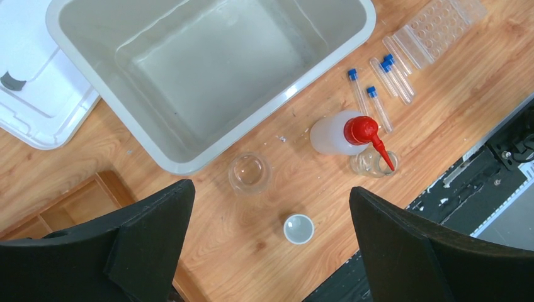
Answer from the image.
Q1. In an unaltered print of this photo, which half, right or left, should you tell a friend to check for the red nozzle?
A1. Right.

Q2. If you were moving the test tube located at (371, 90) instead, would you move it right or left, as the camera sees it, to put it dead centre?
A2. Left.

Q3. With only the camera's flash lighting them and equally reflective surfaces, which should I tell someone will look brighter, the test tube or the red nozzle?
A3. The red nozzle.

